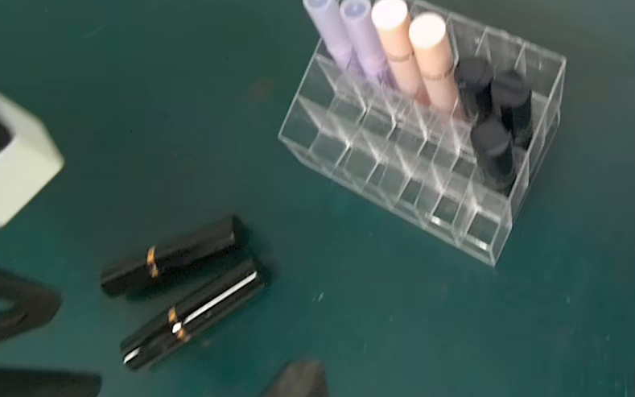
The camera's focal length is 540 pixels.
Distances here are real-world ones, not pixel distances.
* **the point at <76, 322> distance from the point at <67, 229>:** 59 millimetres
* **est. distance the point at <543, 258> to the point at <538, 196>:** 36 millimetres
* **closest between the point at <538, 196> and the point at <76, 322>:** The point at <538, 196>
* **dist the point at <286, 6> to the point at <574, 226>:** 270 millimetres
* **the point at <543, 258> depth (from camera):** 309 millimetres
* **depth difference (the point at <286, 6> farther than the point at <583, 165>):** 119 millimetres
